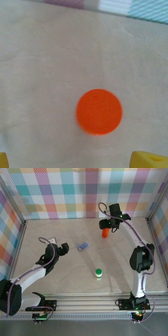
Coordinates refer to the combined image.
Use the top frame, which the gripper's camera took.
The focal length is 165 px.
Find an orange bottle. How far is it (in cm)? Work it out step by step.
Pixel: (99, 111)
Endpoints: (75, 111), (122, 111)
Span in the image = 122 − 75 = 47 px
True span ≈ 5.0 cm
Distance from the camera = focal length × true span ÷ span in the image = 165 × 5.0 ÷ 47 = 17.6 cm
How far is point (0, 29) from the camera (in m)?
0.34
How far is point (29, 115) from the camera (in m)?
0.30
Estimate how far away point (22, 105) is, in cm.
30.2
